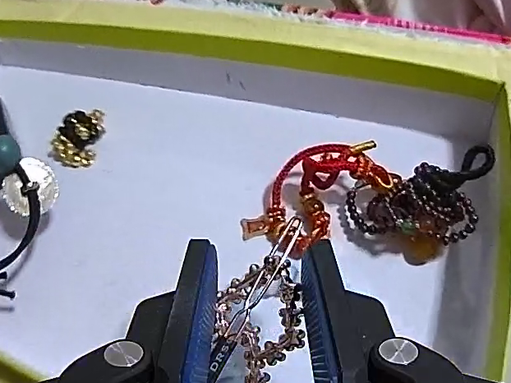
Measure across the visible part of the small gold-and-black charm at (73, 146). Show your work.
True size ≈ 2.6 cm
Edge pixels: (66, 166), (87, 111)
Size in the image = √((87 - 66)² + (166 - 111)²) = 59 px
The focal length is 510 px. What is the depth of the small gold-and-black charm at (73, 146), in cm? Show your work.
Depth = focal length × true size / size in the image = 510 × 2.6 / 59 = 22.5 cm
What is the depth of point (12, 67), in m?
0.276
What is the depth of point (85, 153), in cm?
21.3
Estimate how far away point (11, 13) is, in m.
0.323
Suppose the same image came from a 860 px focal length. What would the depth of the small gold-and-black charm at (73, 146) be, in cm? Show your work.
Depth = focal length × true size / size in the image = 860 × 2.6 / 59 = 37.9 cm
